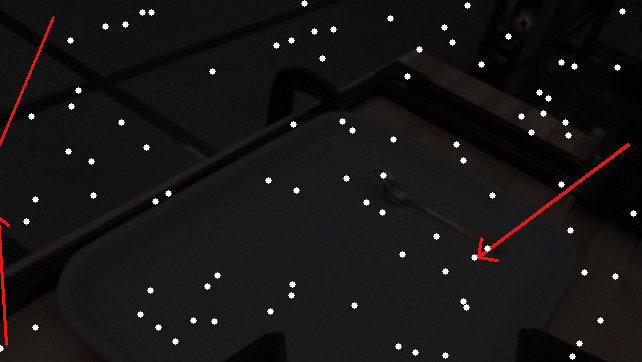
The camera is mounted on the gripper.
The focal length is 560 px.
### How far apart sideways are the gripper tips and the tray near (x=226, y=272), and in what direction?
Left: 129 mm.

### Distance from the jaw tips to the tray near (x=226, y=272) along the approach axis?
Approximately 392 mm.

